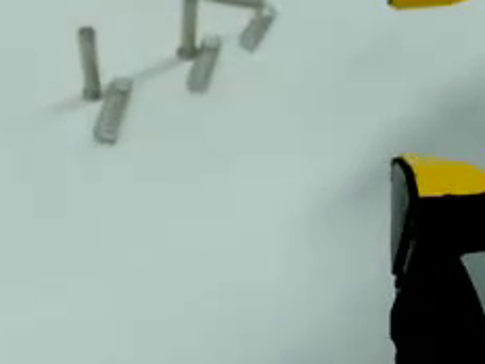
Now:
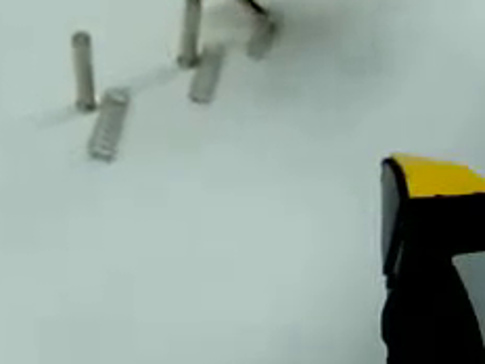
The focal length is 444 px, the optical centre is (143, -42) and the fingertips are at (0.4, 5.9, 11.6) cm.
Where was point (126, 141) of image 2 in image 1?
[129, 128]
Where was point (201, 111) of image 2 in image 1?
[200, 100]
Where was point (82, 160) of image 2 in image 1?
[87, 147]
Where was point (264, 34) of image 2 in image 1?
[258, 26]
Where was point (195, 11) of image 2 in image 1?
[192, 6]
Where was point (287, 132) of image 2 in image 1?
[279, 118]
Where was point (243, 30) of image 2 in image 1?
[238, 23]
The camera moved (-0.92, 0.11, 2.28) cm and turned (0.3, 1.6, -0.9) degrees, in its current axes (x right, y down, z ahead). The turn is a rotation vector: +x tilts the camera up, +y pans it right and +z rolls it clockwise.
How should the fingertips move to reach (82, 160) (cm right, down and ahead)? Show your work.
In image 1: (87, 147)
Lens distortion: too large to triangulate
Depth ≈ 24.5 cm
Right of the camera ≈ -3.7 cm
Down from the camera ≈ 12.1 cm
From the fingertips = (right, down, depth) - fingertips = (-3.7, 12.1, 24.5) - (0.4, 5.9, 11.6) = (-4.1, 6.2, 12.9) cm
Would the fingertips close on that exact spot? no
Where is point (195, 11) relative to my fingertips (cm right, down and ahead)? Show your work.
In image 1: (192, 6)
Lens distortion: small
Corrected for the turn = (192, 6) rotated by (-0.3, -1.6, 0.9) degrees = (179, 9)
Disparity in x = 179 - 195 = -16 px
Pixels from centre = 179 - 143 = 36 px
Depth = (focal length × move right - pixels from centre × move ahead) / disparity = (444 × (-0.92) - 36 × 2.28) / (-16) = (-408.48 - 82.08) / (-16) = -490.56 / (-16) = 30.7 cm
Right of the camera = (x - centre x) × depth / focal length = (195 - 143) × 30.7 / 444 = 3.6 cm
Down from the camera = (y - centre y) × depth / focal length = (11 - (-42)) × 30.7 / 444 = 3.7 cm
From the fingertips = (right, down, depth) - fingertips = (3.6, 3.7, 30.7) - (0.4, 5.9, 11.6) = (3.2, -2.2, 19.1) cm
Would the fingertips close on that exact spot? no
